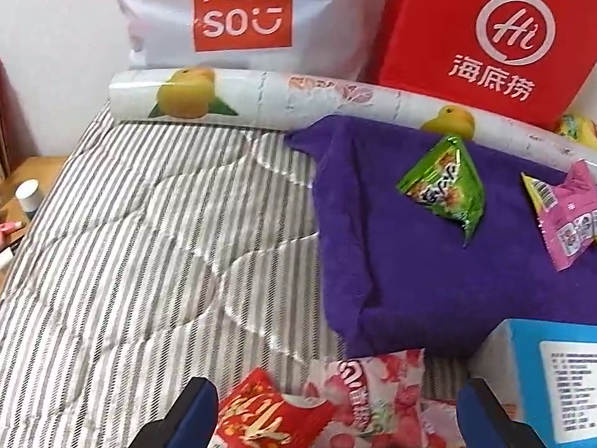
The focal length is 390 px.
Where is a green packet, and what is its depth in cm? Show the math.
Pixel: (443, 187)
Opposite edges: (421, 158), (485, 205)
Apparent size = √((485 - 421)² + (205 - 158)²) = 79 px
Physical size ≈ 6.6 cm
Depth = focal length × physical size / apparent size = 390 × 6.6 / 79 = 32.6 cm
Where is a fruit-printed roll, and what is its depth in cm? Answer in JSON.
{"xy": [281, 96], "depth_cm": 31.2}
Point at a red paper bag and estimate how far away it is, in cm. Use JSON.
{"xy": [497, 13], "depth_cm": 28.2}
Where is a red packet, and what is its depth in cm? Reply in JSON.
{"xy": [272, 422], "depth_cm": 17.6}
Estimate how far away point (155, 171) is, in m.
0.299
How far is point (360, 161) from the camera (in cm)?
33.5
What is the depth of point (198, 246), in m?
0.270
